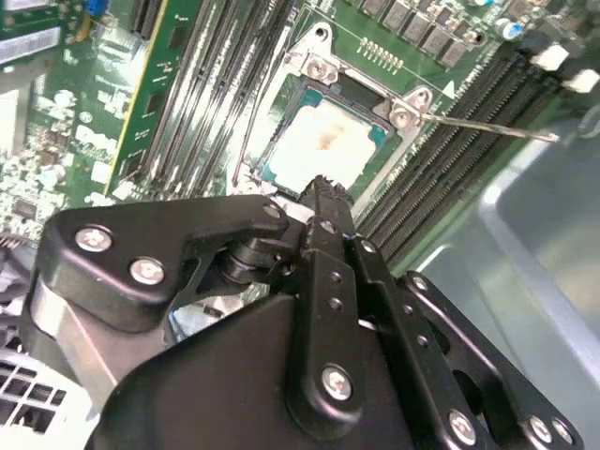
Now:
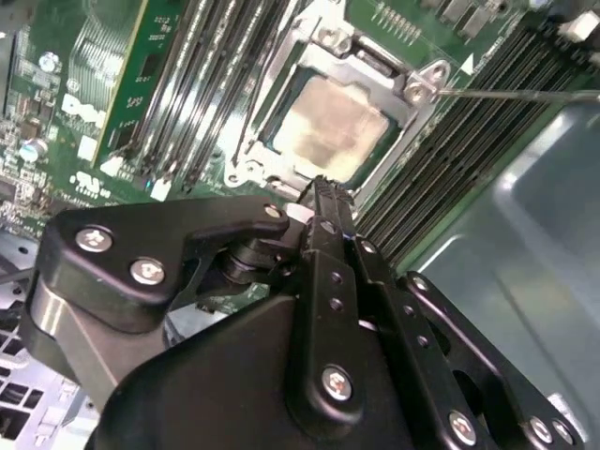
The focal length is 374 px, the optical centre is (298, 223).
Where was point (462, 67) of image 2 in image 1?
[444, 92]
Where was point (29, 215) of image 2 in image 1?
hidden
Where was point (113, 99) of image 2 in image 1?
[123, 133]
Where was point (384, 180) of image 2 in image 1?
[375, 195]
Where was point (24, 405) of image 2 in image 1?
[50, 403]
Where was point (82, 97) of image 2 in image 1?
[94, 127]
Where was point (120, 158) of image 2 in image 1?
[130, 183]
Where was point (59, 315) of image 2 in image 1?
on the gripper
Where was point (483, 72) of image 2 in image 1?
[464, 96]
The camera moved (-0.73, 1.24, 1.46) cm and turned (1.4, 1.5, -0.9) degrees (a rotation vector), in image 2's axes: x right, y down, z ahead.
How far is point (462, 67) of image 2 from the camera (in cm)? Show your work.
In image 1: (444, 92)
Lens distortion: small
With the camera's turn undone = (444, 92) rotated by (-1.4, -1.5, 0.9) degrees = (434, 106)
Disparity in y = 106 - 67 = 39 px
Pixels from centre = 106 - 223 = -117 px
Depth = (focal length × move down - pixels from centre × move ahead) / disparity = (374 × 1.24 - (-117) × 1.46) / 39 = (463.76 - (-170.82)) / 39 = 634.58 / 39 = 16.3 cm
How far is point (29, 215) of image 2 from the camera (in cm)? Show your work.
In image 1: hidden, so can't triangulate
Depth ≈ 20.3 cm
